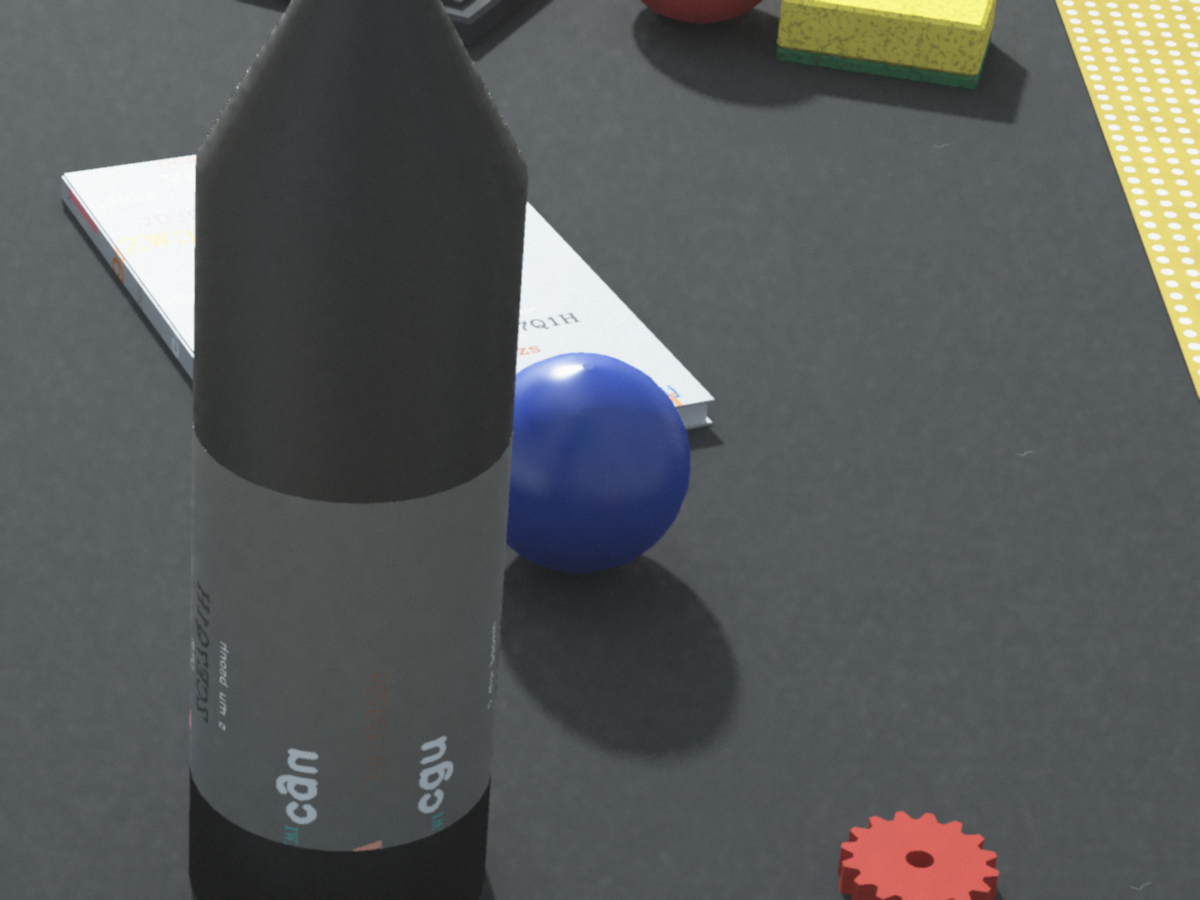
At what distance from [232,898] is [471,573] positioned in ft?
0.42

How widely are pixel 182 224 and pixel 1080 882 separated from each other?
0.49 metres

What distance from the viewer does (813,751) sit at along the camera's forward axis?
112.3cm

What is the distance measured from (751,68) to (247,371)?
0.68 m

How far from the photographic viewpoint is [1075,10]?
377.7cm

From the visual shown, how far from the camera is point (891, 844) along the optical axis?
42.00 inches

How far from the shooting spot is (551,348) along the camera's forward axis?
1.31 m

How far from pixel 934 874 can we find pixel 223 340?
28.1cm

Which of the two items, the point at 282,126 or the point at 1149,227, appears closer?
the point at 282,126

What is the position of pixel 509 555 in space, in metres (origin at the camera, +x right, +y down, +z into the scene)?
(-0.031, 0.036, 1.210)

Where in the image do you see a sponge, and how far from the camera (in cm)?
(890, 38), 155.8 cm

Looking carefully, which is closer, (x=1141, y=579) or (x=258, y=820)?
(x=258, y=820)

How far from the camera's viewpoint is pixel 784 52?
1.57 metres

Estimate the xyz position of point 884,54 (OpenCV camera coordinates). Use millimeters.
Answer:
(125, -174, 1563)

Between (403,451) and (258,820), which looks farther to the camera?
(258,820)

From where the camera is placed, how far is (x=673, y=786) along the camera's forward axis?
1102mm

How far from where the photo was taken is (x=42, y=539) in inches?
47.22

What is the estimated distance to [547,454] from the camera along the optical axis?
1.16 metres
